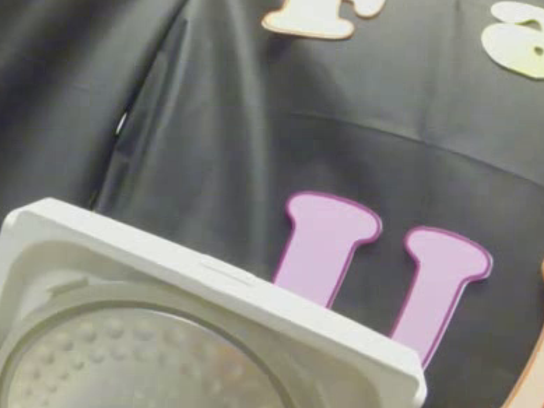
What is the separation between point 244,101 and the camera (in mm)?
794

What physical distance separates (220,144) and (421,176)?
34.6cm

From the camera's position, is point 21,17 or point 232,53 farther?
point 232,53

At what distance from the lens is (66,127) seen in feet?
2.427

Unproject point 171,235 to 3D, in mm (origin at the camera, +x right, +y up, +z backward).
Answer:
(-168, -60, -740)

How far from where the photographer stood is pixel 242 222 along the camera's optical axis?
0.713 m

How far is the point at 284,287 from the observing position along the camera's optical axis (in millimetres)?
652

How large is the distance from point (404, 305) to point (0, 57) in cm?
73.5

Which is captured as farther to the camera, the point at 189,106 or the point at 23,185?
the point at 189,106

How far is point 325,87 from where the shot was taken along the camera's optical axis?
29.64 inches

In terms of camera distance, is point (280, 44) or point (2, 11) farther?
point (280, 44)

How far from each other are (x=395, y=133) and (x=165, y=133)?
0.400 metres

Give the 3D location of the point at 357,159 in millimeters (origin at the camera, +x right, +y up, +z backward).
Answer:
(136, 79, -691)

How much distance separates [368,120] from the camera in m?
0.707

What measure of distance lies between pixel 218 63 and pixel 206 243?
1.337 ft

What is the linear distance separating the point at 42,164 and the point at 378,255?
56.9 centimetres

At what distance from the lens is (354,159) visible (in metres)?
0.692

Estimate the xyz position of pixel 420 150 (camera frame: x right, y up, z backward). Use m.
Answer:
(0.233, 0.098, -0.663)

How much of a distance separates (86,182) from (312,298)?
0.464 m

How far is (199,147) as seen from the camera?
0.788m

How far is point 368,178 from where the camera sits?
0.676 meters
